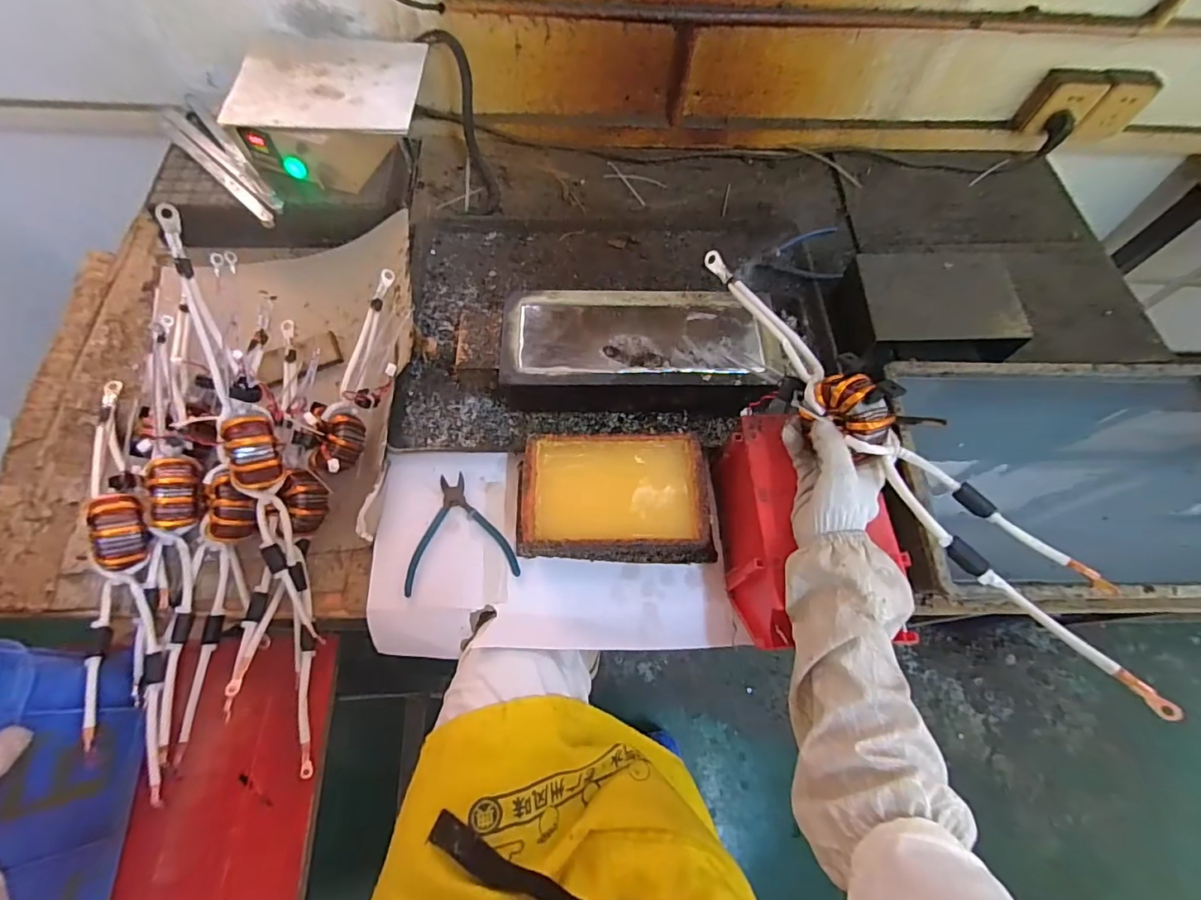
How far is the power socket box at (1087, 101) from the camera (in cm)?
85.4
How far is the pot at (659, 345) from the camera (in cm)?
66.4
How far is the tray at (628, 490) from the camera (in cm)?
59.5
